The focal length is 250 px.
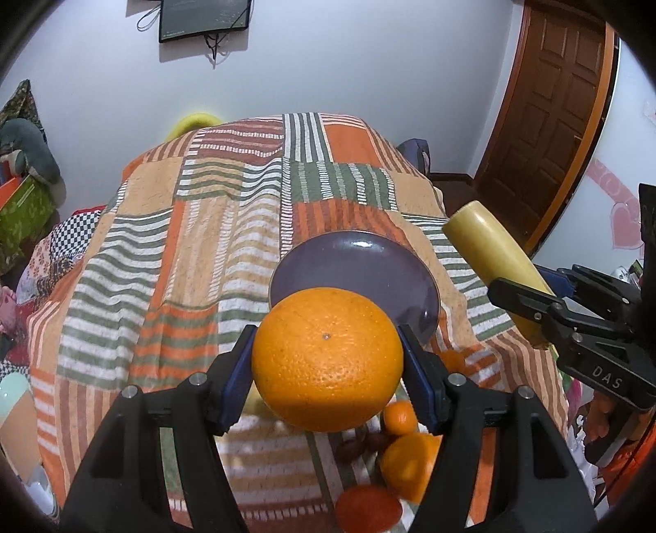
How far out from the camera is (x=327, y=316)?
92mm

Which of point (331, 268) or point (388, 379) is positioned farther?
point (331, 268)

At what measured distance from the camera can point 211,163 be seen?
0.391 m

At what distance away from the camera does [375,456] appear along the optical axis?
0.167 meters

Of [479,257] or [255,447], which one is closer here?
[479,257]

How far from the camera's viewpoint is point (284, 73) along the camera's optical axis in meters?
0.937

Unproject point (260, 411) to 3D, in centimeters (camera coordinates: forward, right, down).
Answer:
(19.0, -6.0, 12.9)

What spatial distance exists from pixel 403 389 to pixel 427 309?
9.6 centimetres

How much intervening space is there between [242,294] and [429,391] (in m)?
0.228

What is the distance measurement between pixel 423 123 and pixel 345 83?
648mm

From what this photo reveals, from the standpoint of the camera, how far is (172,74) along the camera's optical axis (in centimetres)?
71.6

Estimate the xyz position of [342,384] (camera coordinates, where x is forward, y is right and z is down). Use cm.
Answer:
(7.8, 0.4, 4.0)

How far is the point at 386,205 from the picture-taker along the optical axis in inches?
17.69

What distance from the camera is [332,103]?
1.146m

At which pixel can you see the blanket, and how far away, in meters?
(185, 254), 0.291 meters

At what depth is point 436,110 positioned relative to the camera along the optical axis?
4.471 ft

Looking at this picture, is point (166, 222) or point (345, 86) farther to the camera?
point (345, 86)

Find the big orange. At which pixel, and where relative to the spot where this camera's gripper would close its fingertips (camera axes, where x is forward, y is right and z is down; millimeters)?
[327, 360], offset (-50, 0, -3)

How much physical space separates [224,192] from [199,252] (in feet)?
0.391
